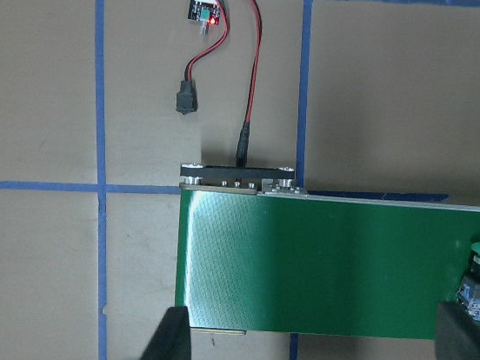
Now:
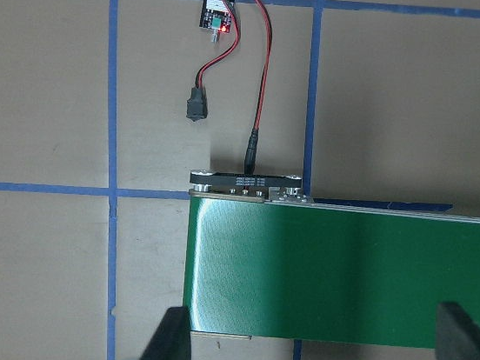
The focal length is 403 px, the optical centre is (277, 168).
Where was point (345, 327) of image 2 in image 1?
[341, 320]
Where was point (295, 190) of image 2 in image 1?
[288, 182]
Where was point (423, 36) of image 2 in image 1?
[414, 25]
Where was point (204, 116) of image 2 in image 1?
[194, 110]
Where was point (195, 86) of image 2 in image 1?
[184, 79]
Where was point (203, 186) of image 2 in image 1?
[194, 179]
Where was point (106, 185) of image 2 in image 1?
[95, 181]
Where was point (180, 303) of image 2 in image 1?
[173, 300]
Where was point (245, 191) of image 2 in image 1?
[237, 183]
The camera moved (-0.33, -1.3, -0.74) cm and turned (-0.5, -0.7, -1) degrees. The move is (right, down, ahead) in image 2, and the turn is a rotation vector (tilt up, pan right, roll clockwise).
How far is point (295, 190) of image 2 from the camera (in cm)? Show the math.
Match in image 1: (288, 182)
Lens distortion: small
Without the rotation = (288, 182) rotated by (0.5, 0.7, 1) degrees = (293, 179)
Shift in y = 179 - 190 = -11 px
Pixels from centre = 179 - 168 = 11 px
Depth = (focal length * move down - pixels from centre * move ahead) / shift = (403 * (-1.3) - 11 * (-0.74)) / (-11) = (-523.9 - (-8.14)) / (-11) = -515.76 / (-11) = 46.9 cm
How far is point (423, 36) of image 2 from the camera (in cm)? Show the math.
Match in image 1: (414, 25)
Lens distortion: small
Without the rotation = (414, 25) rotated by (0.5, 0.7, 1) degrees = (422, 23)
Shift in y = 23 - 36 = -13 px
Pixels from centre = 23 - 168 = -145 px
Depth = (focal length * move down - pixels from centre * move ahead) / shift = (403 * (-1.3) - (-145) * (-0.74)) / (-13) = (-523.9 - 107.3) / (-13) = -631.2 / (-13) = 48.6 cm
